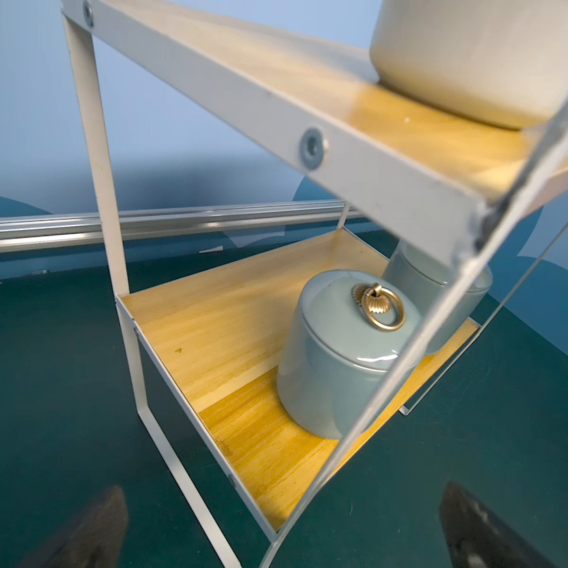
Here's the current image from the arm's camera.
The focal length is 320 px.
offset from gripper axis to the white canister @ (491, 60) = Right: 2 in; up: 4 in.
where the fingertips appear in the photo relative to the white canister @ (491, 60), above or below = Below.
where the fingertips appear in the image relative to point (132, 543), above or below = Above.
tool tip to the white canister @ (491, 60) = 5 in.
